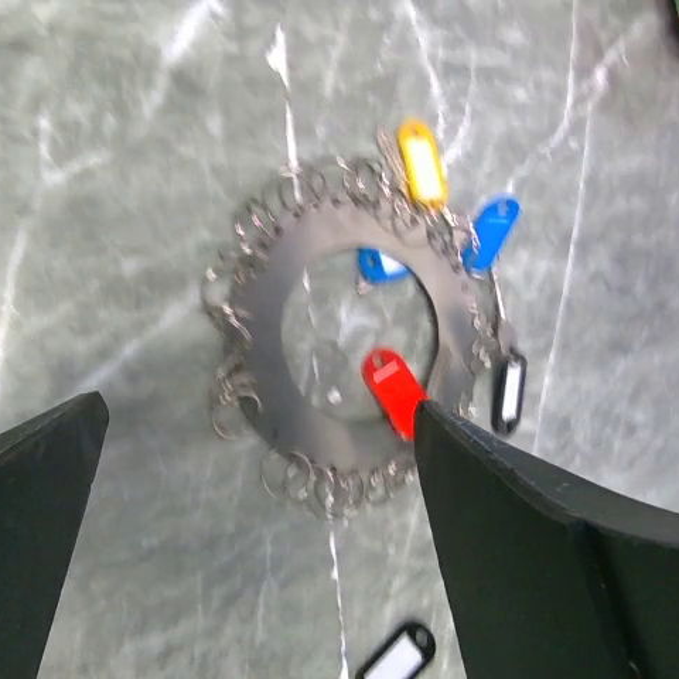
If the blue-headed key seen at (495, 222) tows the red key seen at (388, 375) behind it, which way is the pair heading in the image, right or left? right
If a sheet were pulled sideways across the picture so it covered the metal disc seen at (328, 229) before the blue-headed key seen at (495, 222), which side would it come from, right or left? left
